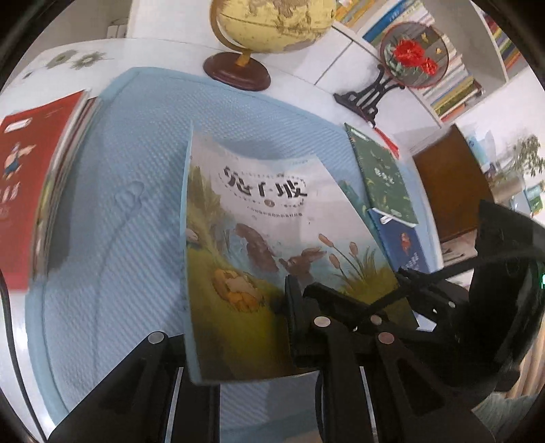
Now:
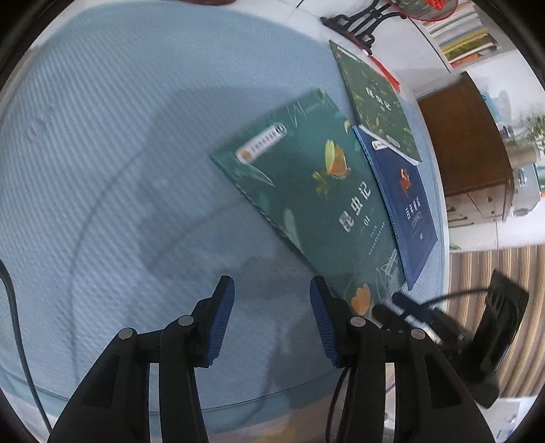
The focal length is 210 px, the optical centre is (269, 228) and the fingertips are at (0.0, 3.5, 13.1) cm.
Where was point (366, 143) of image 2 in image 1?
[377, 221]
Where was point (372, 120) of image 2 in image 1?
[380, 199]
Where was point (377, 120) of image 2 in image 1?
[384, 198]
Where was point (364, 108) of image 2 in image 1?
[375, 190]
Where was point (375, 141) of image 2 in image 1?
[383, 217]
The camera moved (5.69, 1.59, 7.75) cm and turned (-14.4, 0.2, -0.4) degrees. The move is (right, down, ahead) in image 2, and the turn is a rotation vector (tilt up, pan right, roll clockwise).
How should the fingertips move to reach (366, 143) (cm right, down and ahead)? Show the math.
In image 1: (377, 221)
Lens distortion: too large to triangulate
Estimated depth ≈ 22.2 cm
Right of the camera ≈ 11.7 cm
Down from the camera ≈ -10.3 cm
Offset = (right, down, depth) - fingertips = (11.7, -10.3, 22.2) - (0.0, 3.5, 13.1) = (11.7, -13.8, 9.1) cm
Between the fingers? no
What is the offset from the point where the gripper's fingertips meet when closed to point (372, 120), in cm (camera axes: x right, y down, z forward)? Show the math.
In image 1: (380, 199)
Lens distortion: too large to triangulate
Estimated depth ≈ 23.3 cm
Right of the camera ≈ 13.9 cm
Down from the camera ≈ -14.6 cm
Offset = (right, down, depth) - fingertips = (13.9, -14.6, 23.3) - (0.0, 3.5, 13.1) = (13.9, -18.1, 10.2) cm
Between the fingers? no
